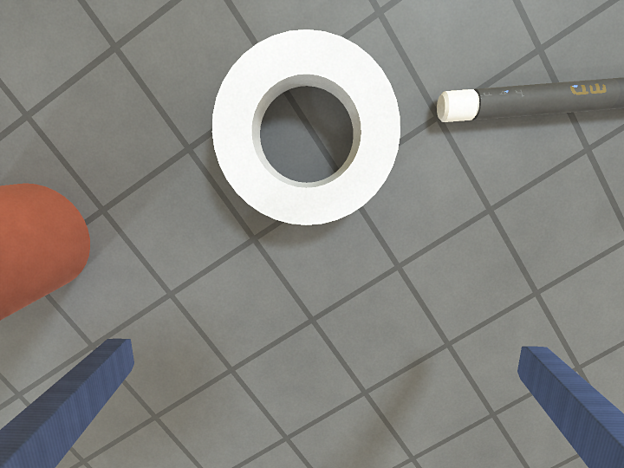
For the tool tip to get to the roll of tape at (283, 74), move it 1.2 centimeters left, 7.5 centimeters up and 2.3 centimeters forward.
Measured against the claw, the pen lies right.
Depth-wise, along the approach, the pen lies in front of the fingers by 3.5 centimeters.
